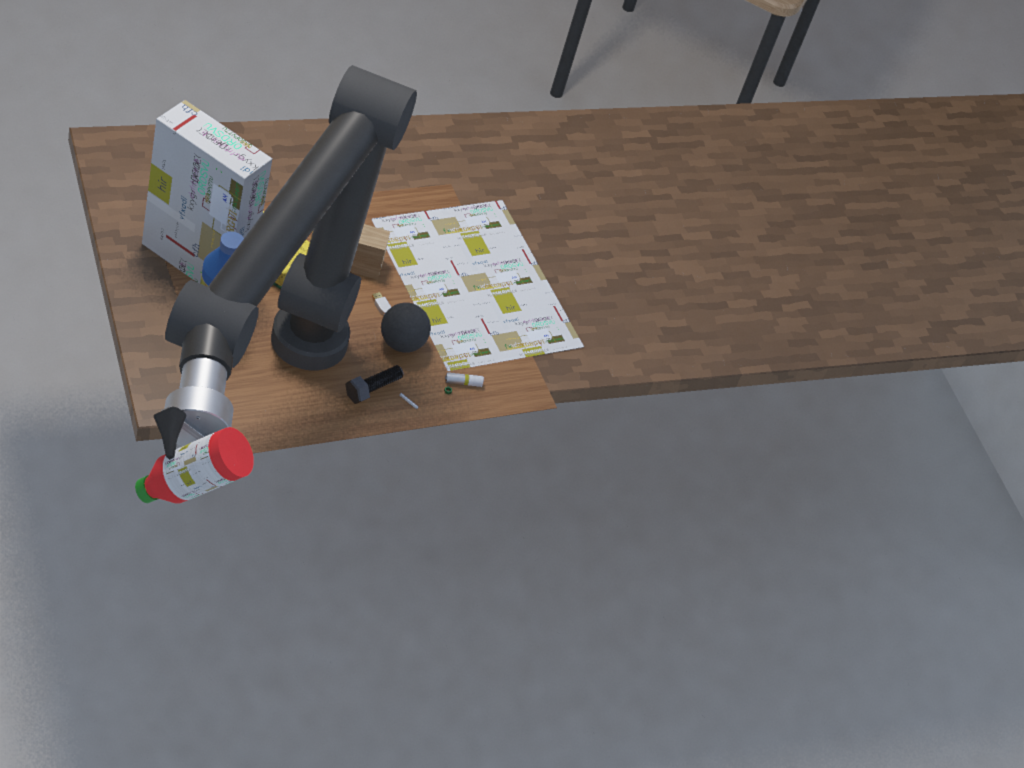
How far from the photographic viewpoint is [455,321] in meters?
2.796

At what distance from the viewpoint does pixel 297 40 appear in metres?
4.187

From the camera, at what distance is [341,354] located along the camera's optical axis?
268.4cm

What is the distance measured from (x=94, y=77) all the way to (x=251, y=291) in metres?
1.746

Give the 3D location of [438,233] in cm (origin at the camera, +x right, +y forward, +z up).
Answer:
(-10.6, 290.4, 21.8)

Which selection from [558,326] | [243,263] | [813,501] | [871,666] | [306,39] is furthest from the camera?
[306,39]

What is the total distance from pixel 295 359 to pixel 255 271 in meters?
0.292

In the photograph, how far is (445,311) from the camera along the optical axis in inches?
110.40

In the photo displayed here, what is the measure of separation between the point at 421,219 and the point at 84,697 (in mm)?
899

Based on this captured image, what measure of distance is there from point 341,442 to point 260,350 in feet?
2.738

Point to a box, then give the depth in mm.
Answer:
[200, 187], 2619 mm

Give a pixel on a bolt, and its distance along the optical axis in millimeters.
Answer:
(371, 383), 2655 millimeters

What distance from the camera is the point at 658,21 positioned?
4.503m

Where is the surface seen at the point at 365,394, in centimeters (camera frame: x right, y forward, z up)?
(-19.3, 264.3, -1.4)

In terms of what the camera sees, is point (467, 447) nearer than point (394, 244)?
No

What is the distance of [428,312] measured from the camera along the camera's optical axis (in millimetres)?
2796

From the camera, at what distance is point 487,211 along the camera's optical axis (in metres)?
2.957

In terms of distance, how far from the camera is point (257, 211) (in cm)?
264.7
